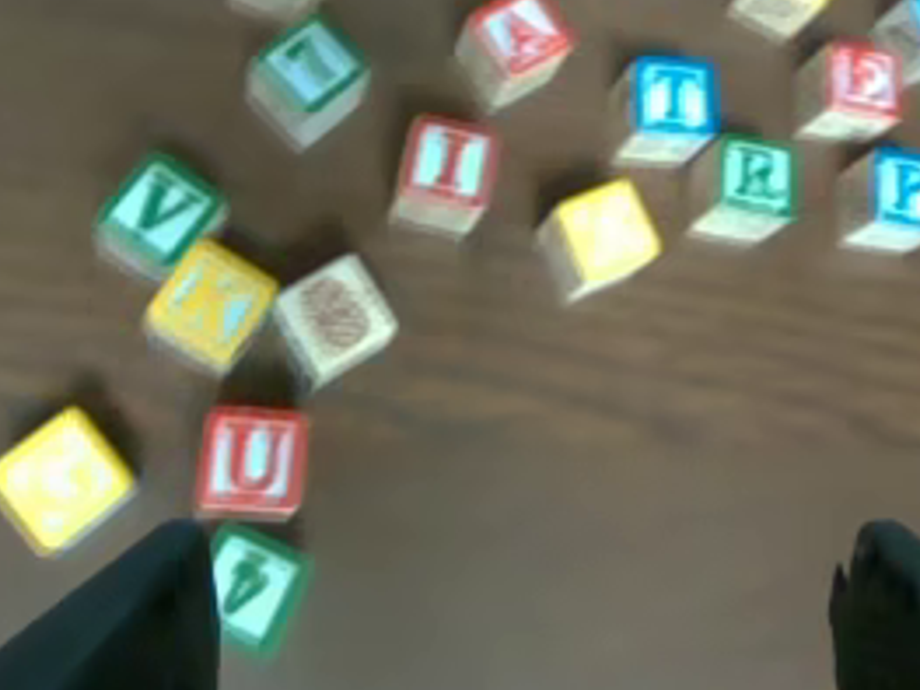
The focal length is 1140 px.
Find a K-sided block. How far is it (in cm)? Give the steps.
Location: (515, 43)
Edge pixels: (467, 71), (562, 18)
Span in the image = √((562 − 467)² + (71 − 18)²) = 109 px
Actual span ≈ 4.0 cm
Depth = focal length × actual span / span in the image = 1140 × 4.0 / 109 = 41.8 cm
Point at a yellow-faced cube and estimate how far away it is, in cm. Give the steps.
Location: (211, 302)
Edge pixels: (181, 350), (241, 260)
Span in the image = √((241 − 181)² + (350 − 260)²) = 108 px
Actual span ≈ 3.4 cm
Depth = focal length × actual span / span in the image = 1140 × 3.4 / 108 = 35.9 cm
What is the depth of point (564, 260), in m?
0.405
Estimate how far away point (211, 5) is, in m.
0.424
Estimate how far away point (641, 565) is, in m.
0.395
